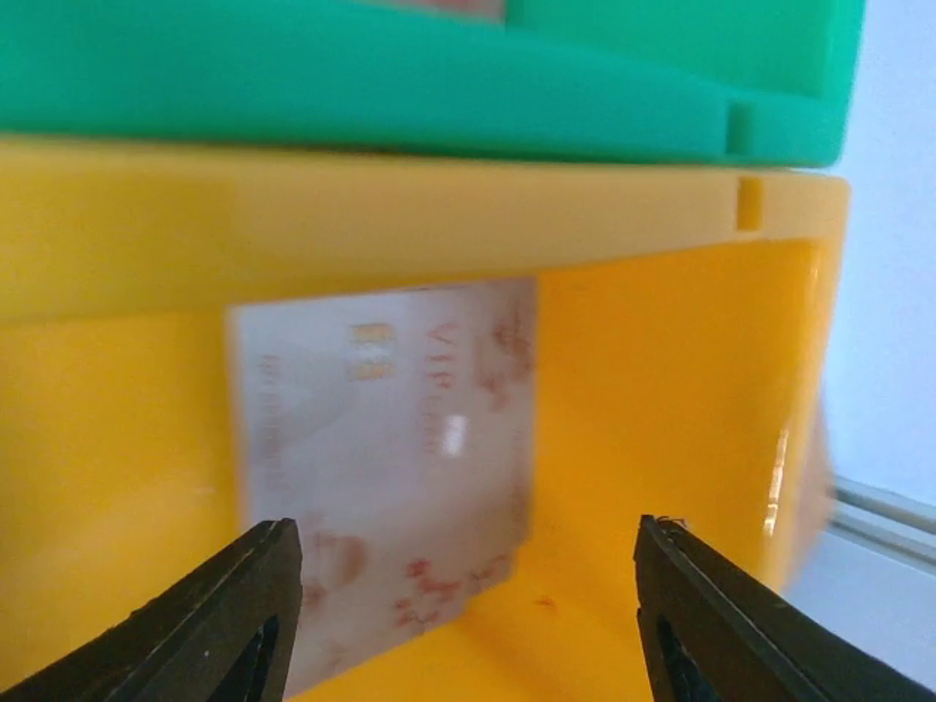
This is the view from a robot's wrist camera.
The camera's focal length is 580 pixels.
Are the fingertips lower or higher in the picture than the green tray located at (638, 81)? In the picture, the fingertips appear lower than the green tray located at (638, 81).
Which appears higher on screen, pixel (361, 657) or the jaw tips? In the shot, the jaw tips appear higher than pixel (361, 657).
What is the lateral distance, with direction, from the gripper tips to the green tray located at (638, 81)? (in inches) 0.7 inches right to line up with the green tray located at (638, 81).
